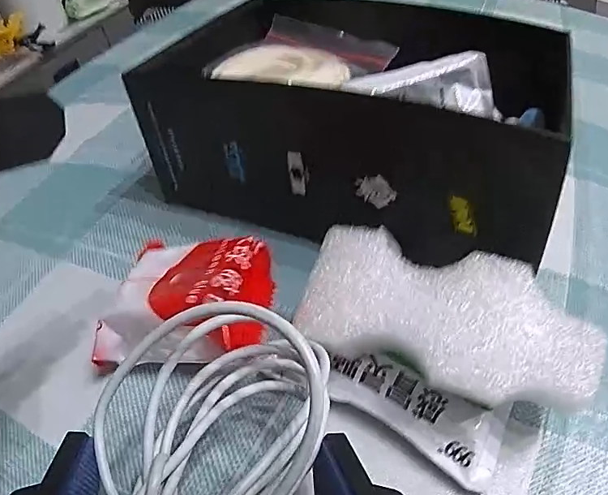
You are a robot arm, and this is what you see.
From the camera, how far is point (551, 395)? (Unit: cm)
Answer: 12.2 cm
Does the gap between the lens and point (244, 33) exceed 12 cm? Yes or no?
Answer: yes
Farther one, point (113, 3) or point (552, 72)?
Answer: point (113, 3)
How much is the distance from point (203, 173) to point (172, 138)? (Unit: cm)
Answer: 2.1 cm
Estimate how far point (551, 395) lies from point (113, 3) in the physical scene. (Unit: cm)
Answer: 123.9 cm
